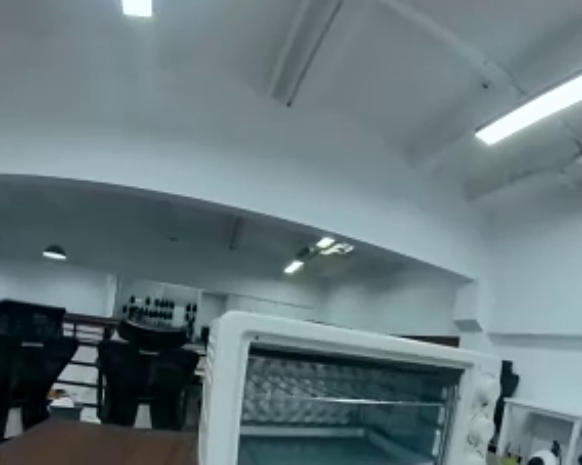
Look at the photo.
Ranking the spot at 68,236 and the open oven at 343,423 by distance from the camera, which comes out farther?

the spot at 68,236

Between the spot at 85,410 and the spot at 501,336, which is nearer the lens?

the spot at 85,410

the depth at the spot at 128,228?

4.01 m

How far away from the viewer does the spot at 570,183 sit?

2.58 m

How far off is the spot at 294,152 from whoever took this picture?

3.20 m

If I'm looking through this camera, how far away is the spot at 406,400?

0.45 m

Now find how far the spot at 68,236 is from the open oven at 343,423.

4.42 m

